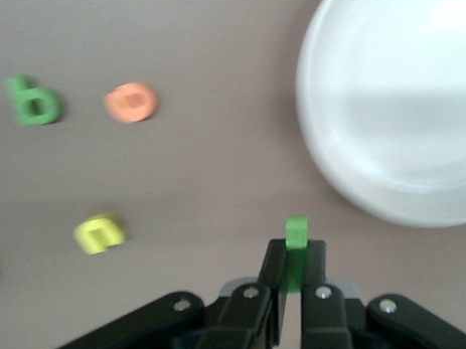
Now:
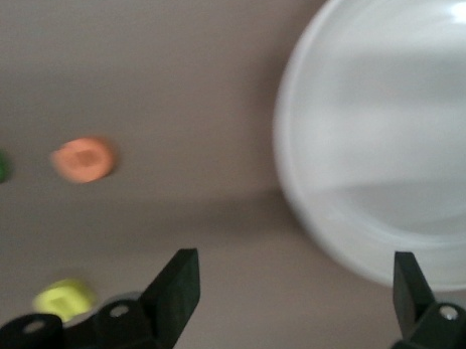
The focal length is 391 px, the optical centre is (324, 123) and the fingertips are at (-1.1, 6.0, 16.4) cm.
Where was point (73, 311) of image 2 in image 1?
[109, 242]
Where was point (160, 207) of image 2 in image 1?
[194, 148]
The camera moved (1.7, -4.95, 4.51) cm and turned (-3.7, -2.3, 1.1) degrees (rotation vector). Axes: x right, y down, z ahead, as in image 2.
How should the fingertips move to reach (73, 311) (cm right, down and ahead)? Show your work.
Match in image 1: (109, 242)
Lens distortion: small
Corrected for the turn = (109, 242) rotated by (3.7, 2.3, -1.1) degrees = (134, 217)
Shift in y = 217 - 311 = -94 px
Pixels from centre = 217 - 123 = 94 px
Depth = (focal length · move down - pixels from centre · move ahead) / shift = (391 · (-4.95) - 94 · 4.51) / (-94) = (-1935.45 - 423.94) / (-94) = -2359.39 / (-94) = 25.1 cm
Right of the camera ≈ -16.4 cm
Down from the camera ≈ 12.3 cm
From the fingertips = (right, down, depth) - fingertips = (-16.4, 12.3, 25.1) - (-1.1, 6.0, 16.4) = (-15.3, 6.3, 8.7) cm
Is that point where the fingertips would close? no
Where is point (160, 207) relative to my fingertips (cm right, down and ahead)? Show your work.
Match in image 1: (194, 148)
Lens distortion: small
Corrected for the turn = (194, 148) rotated by (3.7, 2.3, -1.1) degrees = (212, 125)
Shift in y = 125 - 207 = -82 px
Pixels from centre = 125 - 123 = 2 px
Depth = (focal length · move down - pixels from centre · move ahead) / shift = (391 · (-4.95) - 2 · 4.51) / (-82) = (-1935.45 - 9.02) / (-82) = -1944.47 / (-82) = 23.7 cm
Right of the camera = (x - centre x) · depth / focal length = (160 - 324) · 23.7 / 391 = -9.9 cm
Down from the camera = (y - centre y) · depth / focal length = (207 - 123) · 23.7 / 391 = 5.1 cm
From the fingertips = (right, down, depth) - fingertips = (-9.9, 5.1, 23.7) - (-1.1, 6.0, 16.4) = (-8.8, -0.9, 7.3) cm
Is that point where the fingertips would close? no
